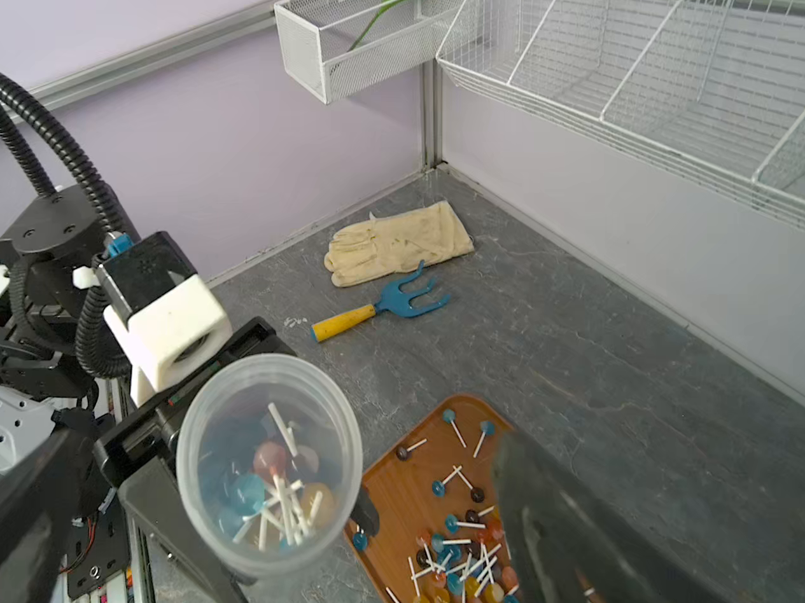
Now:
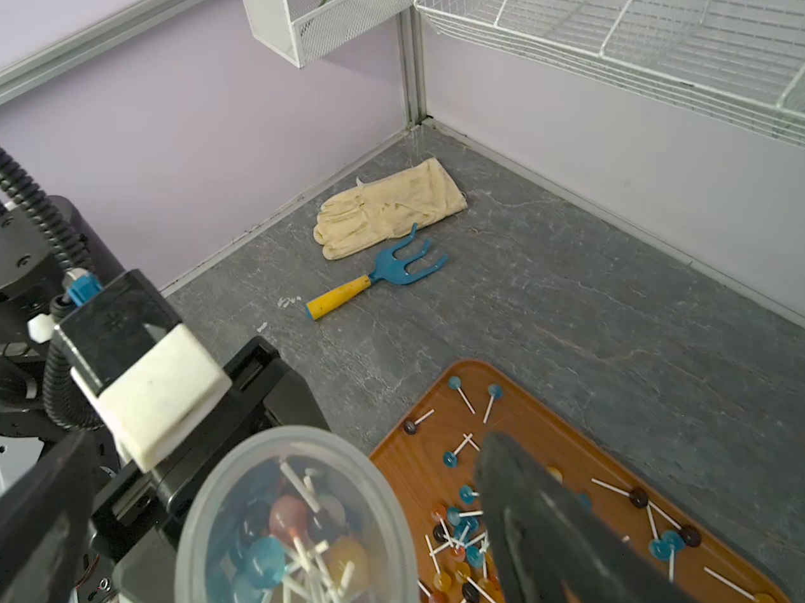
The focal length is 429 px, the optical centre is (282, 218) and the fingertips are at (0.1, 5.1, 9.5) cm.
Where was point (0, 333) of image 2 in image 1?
[43, 289]
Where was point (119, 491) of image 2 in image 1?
[129, 429]
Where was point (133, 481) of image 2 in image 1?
[142, 423]
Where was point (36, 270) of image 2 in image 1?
[79, 236]
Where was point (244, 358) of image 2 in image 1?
[244, 334]
